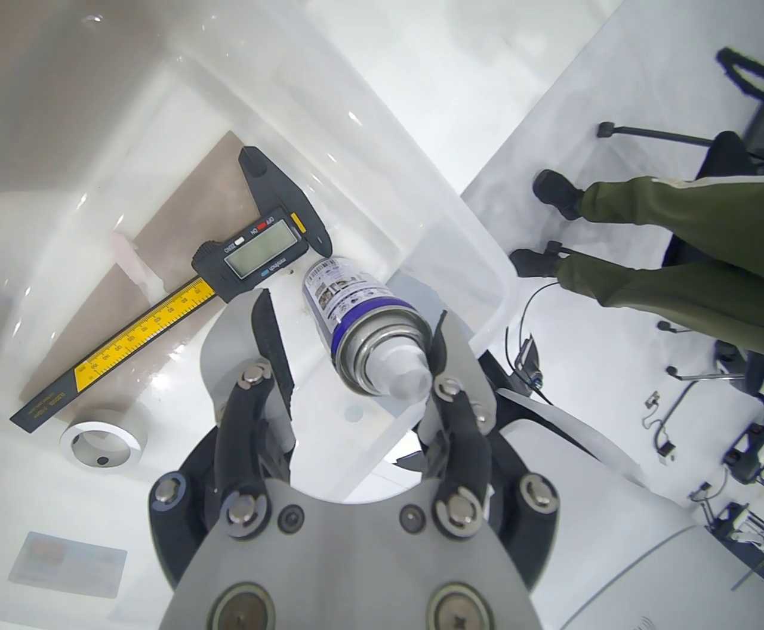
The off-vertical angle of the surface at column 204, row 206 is 90 degrees.
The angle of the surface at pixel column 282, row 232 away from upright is 85 degrees.
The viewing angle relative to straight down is 30 degrees.
